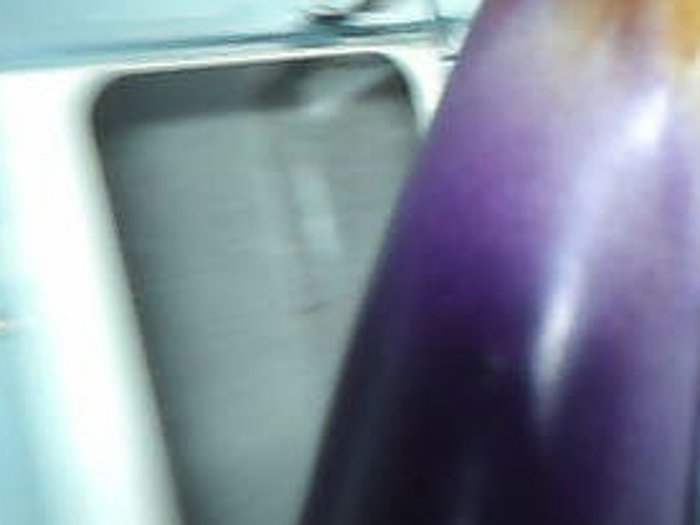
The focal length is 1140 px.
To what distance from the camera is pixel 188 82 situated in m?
0.308

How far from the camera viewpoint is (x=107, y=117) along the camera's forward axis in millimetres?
295

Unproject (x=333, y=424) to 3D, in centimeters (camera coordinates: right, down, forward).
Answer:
(-0.2, 1.5, 10.7)

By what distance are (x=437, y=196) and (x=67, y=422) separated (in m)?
0.184

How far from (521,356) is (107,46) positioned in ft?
0.693

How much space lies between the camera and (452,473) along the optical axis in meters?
0.095

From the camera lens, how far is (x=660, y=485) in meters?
0.099

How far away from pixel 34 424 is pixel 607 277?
0.198 meters

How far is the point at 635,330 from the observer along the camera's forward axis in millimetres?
101

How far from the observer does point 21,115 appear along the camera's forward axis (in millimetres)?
277

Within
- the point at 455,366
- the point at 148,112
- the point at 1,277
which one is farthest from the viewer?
the point at 148,112

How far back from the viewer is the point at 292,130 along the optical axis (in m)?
0.322

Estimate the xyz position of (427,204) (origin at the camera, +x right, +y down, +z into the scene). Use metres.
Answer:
(0.007, -0.006, 0.110)

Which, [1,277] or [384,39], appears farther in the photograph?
[384,39]

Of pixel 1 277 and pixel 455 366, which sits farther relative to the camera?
pixel 1 277

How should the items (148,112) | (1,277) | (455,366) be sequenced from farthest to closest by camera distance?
1. (148,112)
2. (1,277)
3. (455,366)

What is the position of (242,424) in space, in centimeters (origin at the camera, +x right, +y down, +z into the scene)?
(-2.9, 4.3, 30.2)

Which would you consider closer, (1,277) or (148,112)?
(1,277)

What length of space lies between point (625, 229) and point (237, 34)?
0.205 m

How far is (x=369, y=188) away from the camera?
0.329 metres

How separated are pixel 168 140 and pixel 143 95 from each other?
0.51 inches

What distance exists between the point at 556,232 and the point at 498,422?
1.8 centimetres

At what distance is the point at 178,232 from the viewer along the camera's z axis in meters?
0.304
